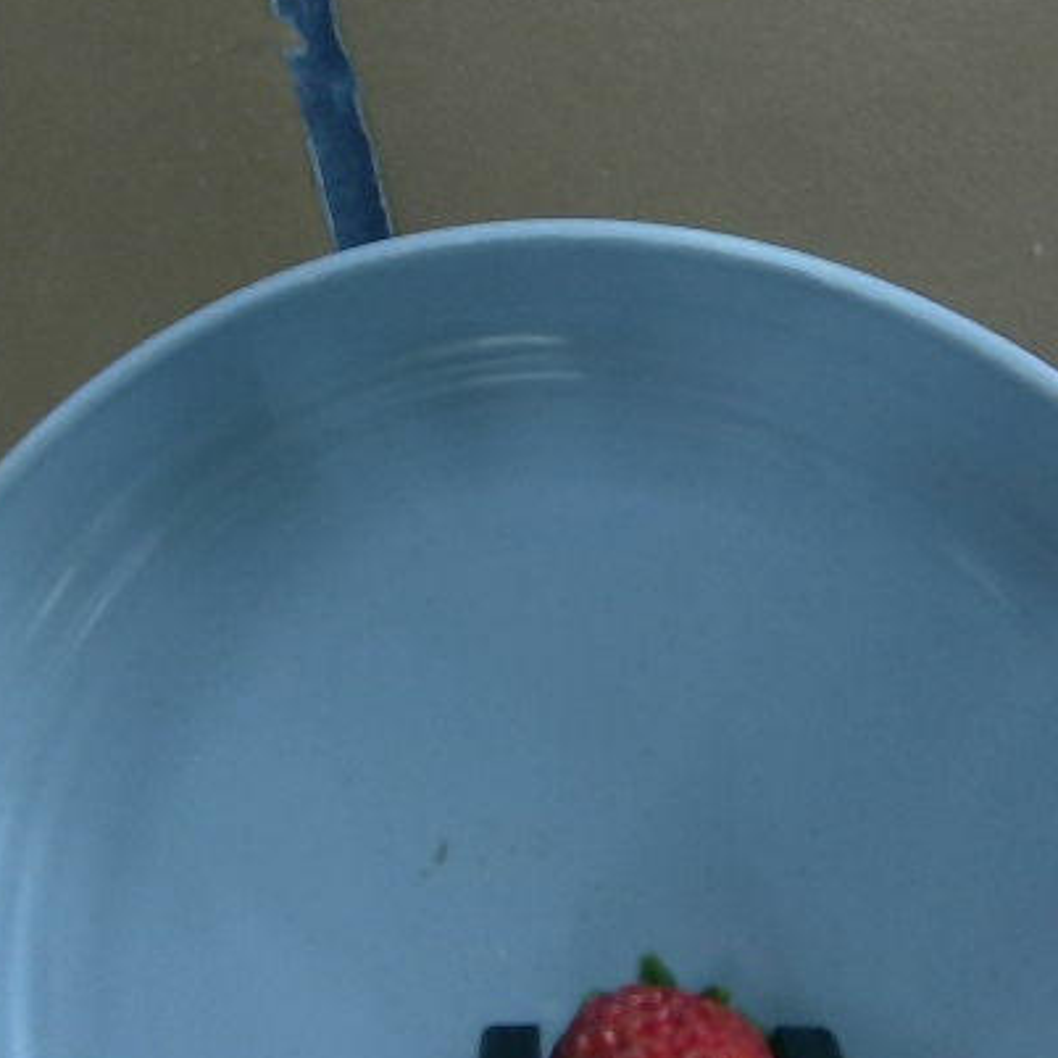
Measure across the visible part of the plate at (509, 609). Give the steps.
Physical size ≈ 9.9 cm
Edges: (582, 222), (582, 988)
Apparent size = 988 - 222 = 766 px
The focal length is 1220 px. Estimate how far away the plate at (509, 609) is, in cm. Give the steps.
Depth = focal length × physical size / apparent size = 1220 × 9.9 / 766 = 15.8 cm
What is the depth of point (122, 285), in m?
0.190
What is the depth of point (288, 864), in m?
0.170
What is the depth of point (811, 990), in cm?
15.4
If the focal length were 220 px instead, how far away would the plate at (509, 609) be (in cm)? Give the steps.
Depth = focal length × physical size / apparent size = 220 × 9.9 / 766 = 2.8 cm
